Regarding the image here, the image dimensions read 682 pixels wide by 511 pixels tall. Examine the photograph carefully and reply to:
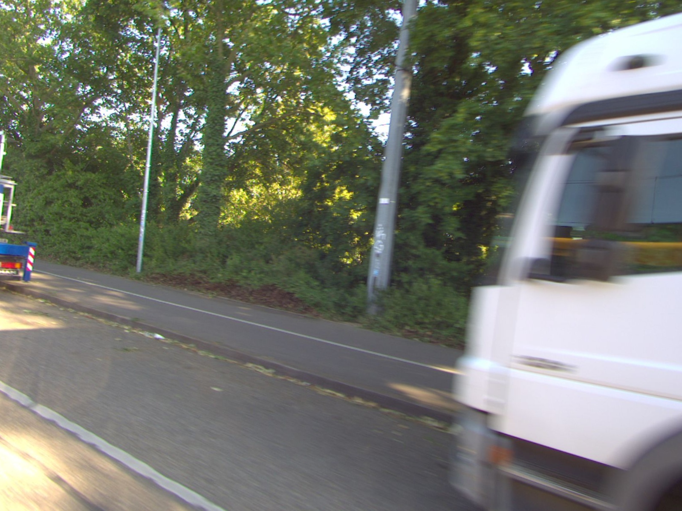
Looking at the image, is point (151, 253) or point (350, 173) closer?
point (350, 173)

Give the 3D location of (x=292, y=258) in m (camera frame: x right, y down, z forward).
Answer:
(-1.34, 0.07, 11.53)

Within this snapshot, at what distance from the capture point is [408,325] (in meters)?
9.12

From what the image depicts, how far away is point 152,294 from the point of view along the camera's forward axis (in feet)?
35.2

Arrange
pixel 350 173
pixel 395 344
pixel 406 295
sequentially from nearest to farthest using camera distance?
pixel 395 344, pixel 406 295, pixel 350 173

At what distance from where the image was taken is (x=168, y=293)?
1121 centimetres

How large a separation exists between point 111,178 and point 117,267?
8.06 meters

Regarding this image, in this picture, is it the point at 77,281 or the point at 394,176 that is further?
the point at 77,281

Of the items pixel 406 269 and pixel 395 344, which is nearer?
pixel 395 344

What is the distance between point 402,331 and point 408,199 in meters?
3.33

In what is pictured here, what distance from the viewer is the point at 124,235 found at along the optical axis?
14489 mm

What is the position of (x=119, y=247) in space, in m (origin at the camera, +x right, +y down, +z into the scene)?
(-7.67, -0.28, 14.46)

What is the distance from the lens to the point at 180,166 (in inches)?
677

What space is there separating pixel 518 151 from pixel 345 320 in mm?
7749

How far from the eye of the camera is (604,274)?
1.97m

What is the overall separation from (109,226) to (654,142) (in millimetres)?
17980

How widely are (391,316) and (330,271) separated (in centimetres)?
366

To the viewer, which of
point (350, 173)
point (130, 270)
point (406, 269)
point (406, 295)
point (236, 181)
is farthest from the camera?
point (236, 181)

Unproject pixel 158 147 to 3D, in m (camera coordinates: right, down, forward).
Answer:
(-8.03, -4.56, 18.43)

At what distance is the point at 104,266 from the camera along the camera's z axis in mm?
14454

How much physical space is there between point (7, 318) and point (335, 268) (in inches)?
334

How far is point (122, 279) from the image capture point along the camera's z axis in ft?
42.4

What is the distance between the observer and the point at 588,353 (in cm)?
203
